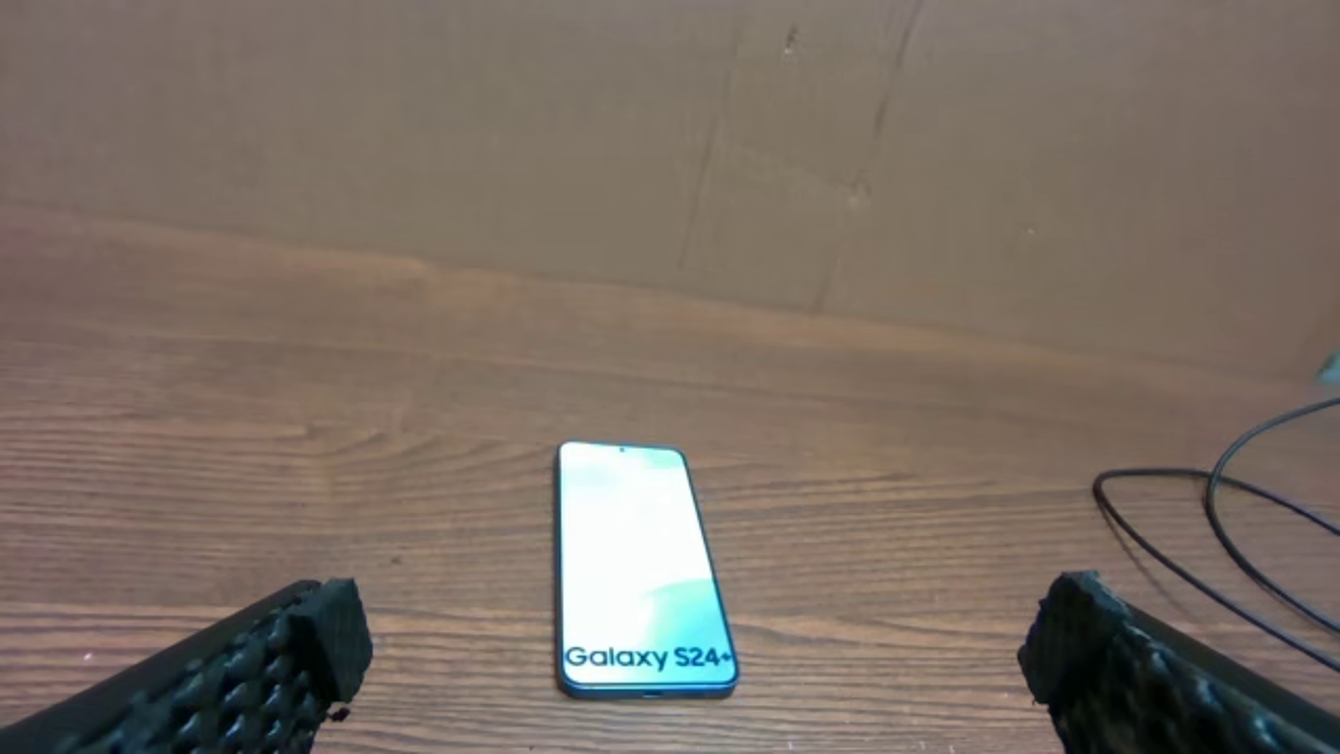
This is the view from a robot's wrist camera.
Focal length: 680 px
Input: Would the phone make it through a 10cm-wide passage? Write 1 for yes and 0 for no.
Output: 1
Input: how far away is the phone from the camera in this shot
Answer in centimeters. Number only.
Output: 28.9
